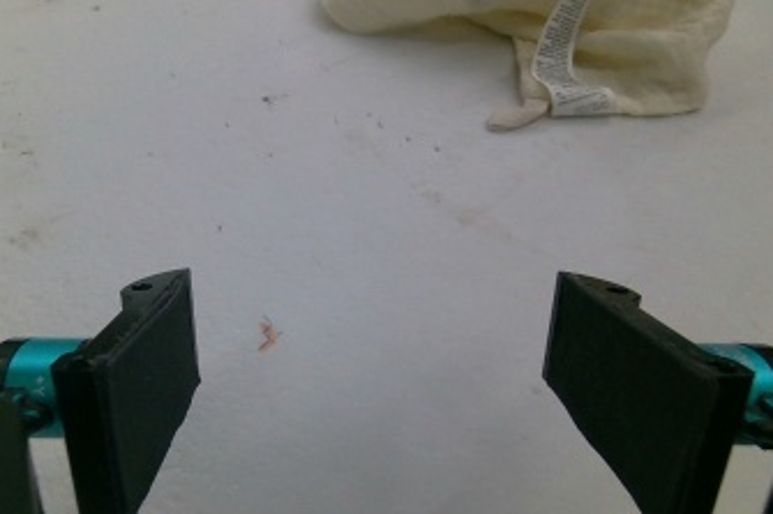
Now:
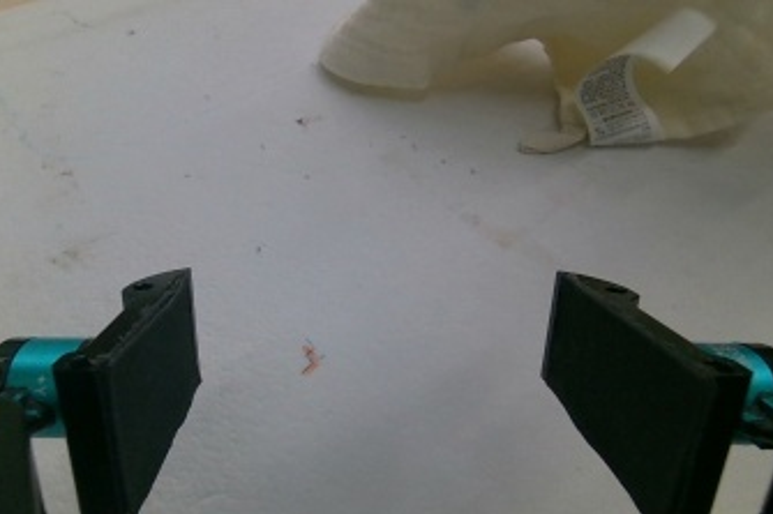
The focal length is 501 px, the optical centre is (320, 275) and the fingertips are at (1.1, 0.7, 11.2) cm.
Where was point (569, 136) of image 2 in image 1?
[532, 110]
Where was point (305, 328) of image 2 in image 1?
[263, 305]
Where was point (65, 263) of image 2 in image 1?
[24, 243]
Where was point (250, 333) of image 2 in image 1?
[208, 310]
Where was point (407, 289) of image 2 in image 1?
[367, 266]
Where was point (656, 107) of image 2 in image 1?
[609, 85]
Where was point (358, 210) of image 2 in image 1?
[321, 189]
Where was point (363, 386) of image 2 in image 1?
[319, 361]
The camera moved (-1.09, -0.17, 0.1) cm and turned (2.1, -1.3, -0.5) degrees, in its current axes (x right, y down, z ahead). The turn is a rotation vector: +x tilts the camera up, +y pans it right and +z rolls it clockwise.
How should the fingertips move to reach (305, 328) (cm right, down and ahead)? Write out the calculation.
Same point in image 1: (263, 305)
Lens distortion: small
With the camera's turn undone = (263, 305) rotated by (-2.1, 1.3, 0.5) degrees = (274, 323)
Shift in x = 274 − 305 = -31 px
Pixels from centre = 274 − 320 = -46 px
Depth = (focal length × move right − pixels from centre × move ahead) / shift = (501 × (-1.09) − (-46) × 0.1) / (-31) = (-546.09 − (-4.6)) / (-31) = -541.49 / (-31) = 17.5 cm
Right of the camera = (x − centre x) × depth / focal length = (305 − 320) × 17.5 / 501 = -0.5 cm
Down from the camera = (y − centre y) × depth / focal length = (328 − 275) × 17.5 / 501 = 1.9 cm
Offset = (right, down, depth) − fingertips = (-0.5, 1.9, 17.5) − (1.1, 0.7, 11.2) = (-1.6, 1.2, 6.3) cm
Between the fingers? no
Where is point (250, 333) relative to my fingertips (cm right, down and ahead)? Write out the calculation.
Same point in image 1: (208, 310)
Lens distortion: small
With the camera's turn undone = (208, 310) rotated by (-2.1, 1.3, 0.5) degrees = (219, 327)
Shift in x = 219 − 250 = -31 px
Pixels from centre = 219 − 320 = -101 px
Depth = (focal length × move right − pixels from centre × move ahead) / shift = (501 × (-1.09) − (-101) × 0.1) / (-31) = (-546.09 − (-10.1)) / (-31) = -535.99 / (-31) = 17.3 cm
Right of the camera = (x − centre x) × depth / focal length = (250 − 320) × 17.3 / 501 = -2.4 cm
Down from the camera = (y − centre y) × depth / focal length = (333 − 275) × 17.3 / 501 = 2.0 cm
Offset = (right, down, depth) − fingertips = (-2.4, 2.0, 17.3) − (1.1, 0.7, 11.2) = (-3.5, 1.3, 6.1) cm
Between the fingers? no
